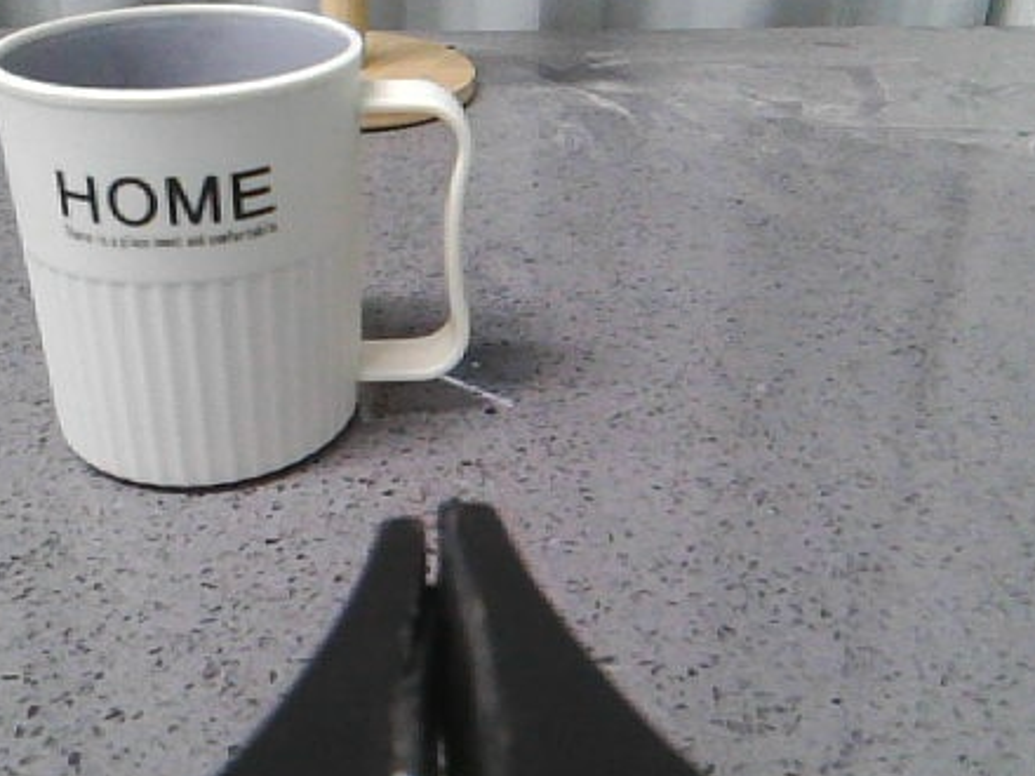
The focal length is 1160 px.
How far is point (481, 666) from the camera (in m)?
0.084
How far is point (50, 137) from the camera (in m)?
0.234
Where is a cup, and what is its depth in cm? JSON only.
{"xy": [177, 137], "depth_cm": 23.0}
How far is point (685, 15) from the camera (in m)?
0.697
